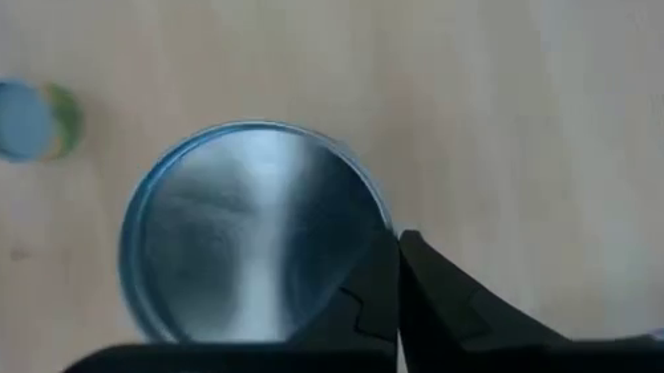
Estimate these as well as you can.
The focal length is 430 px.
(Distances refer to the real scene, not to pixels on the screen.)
Kindly provide the distance between the spot at (465, 290) and the spot at (3, 336). Answer in a sentence. Answer: They're about 18.4 inches apart.
Give me the direct distance from the spot at (80, 292) to the spot at (405, 78). Tell me briefly. Answer: ~13.1 inches
how far away is the spot at (0, 116) from the camera in this shot
Tell me briefly. Answer: Somewhere near 13.2 inches.
What's the depth to the spot at (80, 292)? Answer in a sentence. Answer: Its depth is about 15.0 inches.
From the camera's point of view, which is nearer: the spot at (465, 290) or the spot at (283, 20)? Tell me briefly. Answer: Looks like the spot at (465, 290).
Is the spot at (575, 210) more remote from the camera than the spot at (3, 336)? Write 1 for yes and 0 for no. Answer: 0
Camera distance of the spot at (405, 78)? Answer in a sentence. Answer: I'd say 13.0 inches.
Estimate the true distance between the spot at (0, 116) and the spot at (575, 210). Answer in a sentence. Answer: I'd say 17.9 inches.
